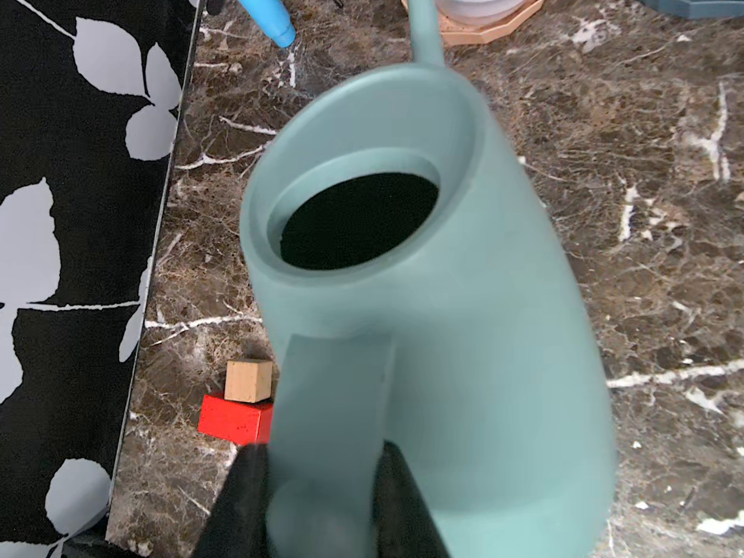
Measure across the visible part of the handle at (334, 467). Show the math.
True size ≈ 2.1 cm
Edges: (269, 463), (376, 471)
Size in pixels = sqrt((376 - 269)^2 + (471 - 463)^2) = 107 px
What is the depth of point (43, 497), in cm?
37.3
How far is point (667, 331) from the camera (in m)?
0.270
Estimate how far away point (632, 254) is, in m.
0.286
